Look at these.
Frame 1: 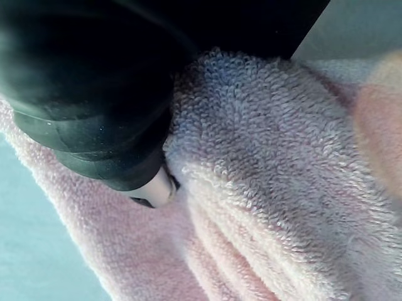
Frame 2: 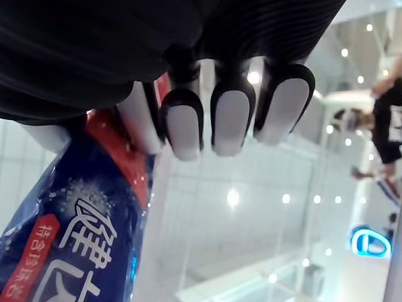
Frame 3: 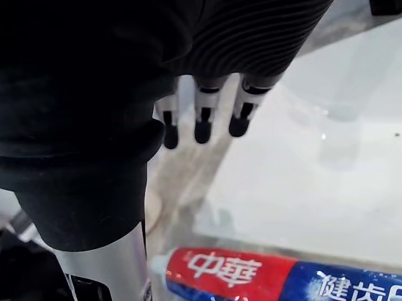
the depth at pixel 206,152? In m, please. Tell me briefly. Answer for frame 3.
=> Estimated at 0.359 metres.
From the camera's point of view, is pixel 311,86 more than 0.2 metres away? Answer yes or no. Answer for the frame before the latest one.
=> No.
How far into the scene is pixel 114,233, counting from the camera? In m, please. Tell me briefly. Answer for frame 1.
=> 0.095 metres from the camera.
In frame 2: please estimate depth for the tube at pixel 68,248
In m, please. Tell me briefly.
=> Maybe 0.064 metres.
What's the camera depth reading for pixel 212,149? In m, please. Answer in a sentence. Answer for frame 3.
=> Its depth is about 0.356 metres.
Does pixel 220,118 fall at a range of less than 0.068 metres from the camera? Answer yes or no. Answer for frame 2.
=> No.
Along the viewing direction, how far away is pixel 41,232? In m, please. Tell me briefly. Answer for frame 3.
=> Approximately 0.056 metres.
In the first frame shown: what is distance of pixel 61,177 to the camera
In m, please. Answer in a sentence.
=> It's 0.083 metres away.
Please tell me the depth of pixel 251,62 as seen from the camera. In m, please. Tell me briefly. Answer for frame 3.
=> Roughly 0.079 metres from the viewpoint.
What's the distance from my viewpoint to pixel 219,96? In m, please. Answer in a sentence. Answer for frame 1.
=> Pixel 219,96 sits about 0.063 metres away.
